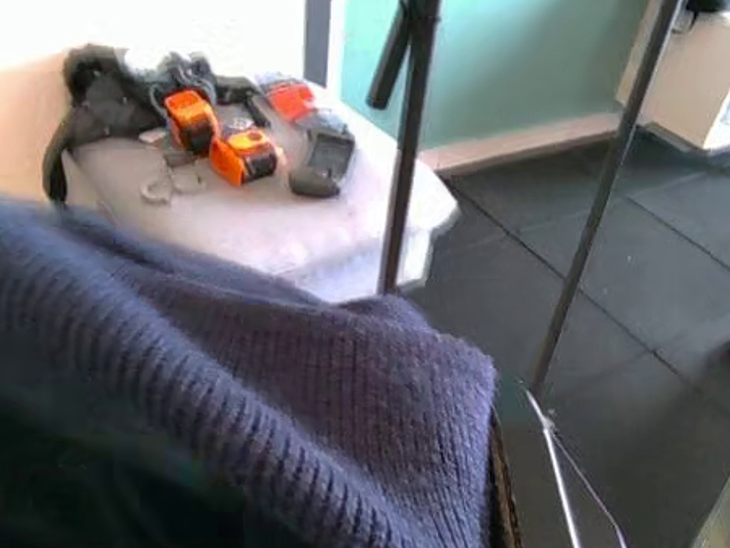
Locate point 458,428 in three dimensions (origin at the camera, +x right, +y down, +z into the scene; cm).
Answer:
(1.0, 1.6, 6.9)

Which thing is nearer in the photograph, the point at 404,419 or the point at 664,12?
the point at 404,419

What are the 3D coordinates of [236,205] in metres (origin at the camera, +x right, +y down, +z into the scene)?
(-0.196, -0.106, 1.020)

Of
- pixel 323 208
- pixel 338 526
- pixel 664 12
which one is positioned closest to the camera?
pixel 338 526

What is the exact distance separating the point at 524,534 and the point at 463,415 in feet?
0.04

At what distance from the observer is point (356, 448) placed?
6.5 cm

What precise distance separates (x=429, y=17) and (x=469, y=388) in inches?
21.04

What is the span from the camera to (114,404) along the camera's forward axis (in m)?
0.07

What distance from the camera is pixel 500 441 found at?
0.07m

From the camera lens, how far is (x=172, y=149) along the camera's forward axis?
1.06m

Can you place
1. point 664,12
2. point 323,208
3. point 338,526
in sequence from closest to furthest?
point 338,526 < point 664,12 < point 323,208

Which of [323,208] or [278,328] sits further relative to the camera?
[323,208]

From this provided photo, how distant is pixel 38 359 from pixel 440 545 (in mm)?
43

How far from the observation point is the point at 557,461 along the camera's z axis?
7.4 centimetres

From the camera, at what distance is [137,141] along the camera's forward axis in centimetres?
107.8

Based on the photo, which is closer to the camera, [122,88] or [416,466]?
[416,466]

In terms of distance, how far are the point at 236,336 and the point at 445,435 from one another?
26mm

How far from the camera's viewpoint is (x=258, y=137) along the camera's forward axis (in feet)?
3.45

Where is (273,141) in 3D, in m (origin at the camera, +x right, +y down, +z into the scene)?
(-0.155, -0.225, 1.135)

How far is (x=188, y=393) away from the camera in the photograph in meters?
0.06

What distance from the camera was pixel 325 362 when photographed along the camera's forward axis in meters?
0.07

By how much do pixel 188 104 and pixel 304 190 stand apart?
226mm

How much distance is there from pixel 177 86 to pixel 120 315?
1.14 metres
